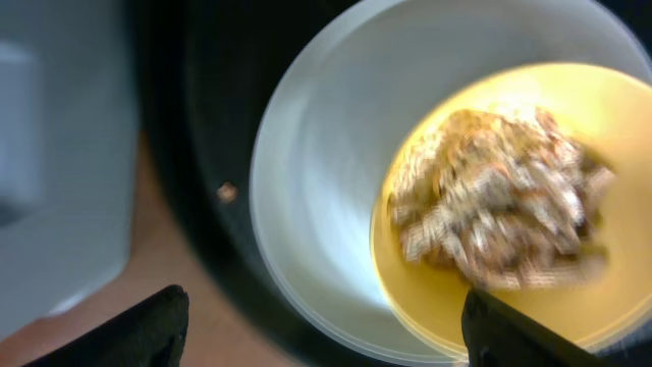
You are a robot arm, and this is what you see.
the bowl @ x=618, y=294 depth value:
6in
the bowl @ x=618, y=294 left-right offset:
Right 5in
